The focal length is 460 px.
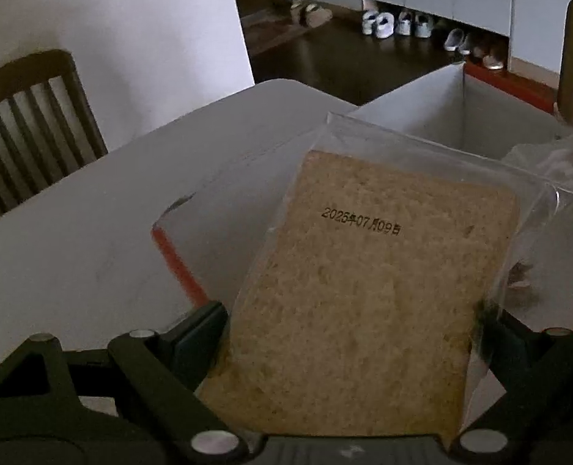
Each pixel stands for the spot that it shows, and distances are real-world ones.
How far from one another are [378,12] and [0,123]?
210.9cm

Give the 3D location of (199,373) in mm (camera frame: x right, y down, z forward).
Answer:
(-26, 42, 129)

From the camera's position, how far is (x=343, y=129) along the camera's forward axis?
18.0 cm

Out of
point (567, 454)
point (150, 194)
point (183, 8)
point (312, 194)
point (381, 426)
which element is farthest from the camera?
point (183, 8)

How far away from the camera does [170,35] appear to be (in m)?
1.159

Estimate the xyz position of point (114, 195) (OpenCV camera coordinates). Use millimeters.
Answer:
(-193, -38, 484)

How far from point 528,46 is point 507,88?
178.3cm

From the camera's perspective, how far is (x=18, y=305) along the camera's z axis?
395 millimetres

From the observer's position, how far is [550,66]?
1.651 m

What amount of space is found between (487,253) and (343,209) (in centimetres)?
4.8

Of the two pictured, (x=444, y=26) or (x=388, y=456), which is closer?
(x=388, y=456)

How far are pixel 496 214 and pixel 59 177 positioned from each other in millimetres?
1209

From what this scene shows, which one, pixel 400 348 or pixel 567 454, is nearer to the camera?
pixel 567 454

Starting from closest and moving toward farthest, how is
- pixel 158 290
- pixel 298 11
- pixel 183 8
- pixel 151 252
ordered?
pixel 158 290
pixel 151 252
pixel 183 8
pixel 298 11

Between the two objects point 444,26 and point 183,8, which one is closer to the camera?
point 183,8

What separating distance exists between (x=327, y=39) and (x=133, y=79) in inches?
63.96

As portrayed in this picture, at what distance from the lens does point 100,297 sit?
386 mm

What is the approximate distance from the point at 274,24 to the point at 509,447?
302.5cm

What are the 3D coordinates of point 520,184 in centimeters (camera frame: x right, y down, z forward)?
(8.3, -1.6, 14.7)

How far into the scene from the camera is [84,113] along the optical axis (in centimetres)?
102.0

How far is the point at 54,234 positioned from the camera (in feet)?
1.502

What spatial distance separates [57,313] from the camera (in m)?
0.380

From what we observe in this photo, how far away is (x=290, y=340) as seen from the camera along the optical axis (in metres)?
0.135
